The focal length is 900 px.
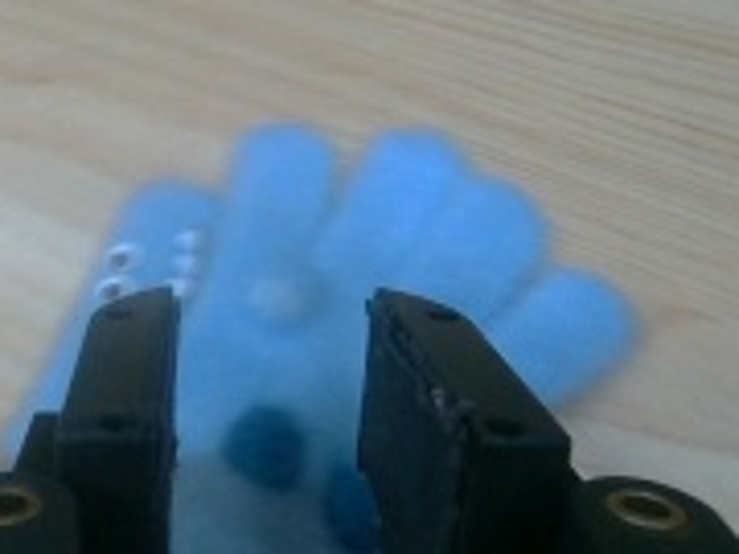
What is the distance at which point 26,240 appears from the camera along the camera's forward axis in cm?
16.6

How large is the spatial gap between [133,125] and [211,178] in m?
0.022

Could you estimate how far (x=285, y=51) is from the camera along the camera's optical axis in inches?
7.71

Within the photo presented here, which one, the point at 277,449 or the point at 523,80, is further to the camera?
the point at 523,80

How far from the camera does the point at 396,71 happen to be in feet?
0.639

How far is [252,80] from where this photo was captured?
19.1 centimetres

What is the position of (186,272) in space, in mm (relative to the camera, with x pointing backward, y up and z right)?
(-166, 1, -34)

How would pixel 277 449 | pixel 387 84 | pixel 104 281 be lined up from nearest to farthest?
pixel 277 449 < pixel 104 281 < pixel 387 84

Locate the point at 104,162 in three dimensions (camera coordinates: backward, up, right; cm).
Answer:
(-17.7, 2.4, -5.4)

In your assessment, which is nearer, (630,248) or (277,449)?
(277,449)

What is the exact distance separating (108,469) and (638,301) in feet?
0.409

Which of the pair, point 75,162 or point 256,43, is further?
point 256,43

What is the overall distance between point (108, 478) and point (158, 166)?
0.118 meters

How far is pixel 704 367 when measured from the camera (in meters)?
0.167

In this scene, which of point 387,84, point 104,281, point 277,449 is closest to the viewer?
point 277,449

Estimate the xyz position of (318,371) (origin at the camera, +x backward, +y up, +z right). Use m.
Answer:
(-0.153, -0.016, -0.009)

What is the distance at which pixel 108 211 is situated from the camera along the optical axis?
0.171 m

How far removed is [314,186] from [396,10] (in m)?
0.052

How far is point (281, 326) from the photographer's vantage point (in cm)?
16.0

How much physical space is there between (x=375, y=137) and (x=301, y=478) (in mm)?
77

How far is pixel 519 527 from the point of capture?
0.245ft

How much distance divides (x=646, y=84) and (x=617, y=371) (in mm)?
66

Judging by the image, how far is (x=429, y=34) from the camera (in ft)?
0.659
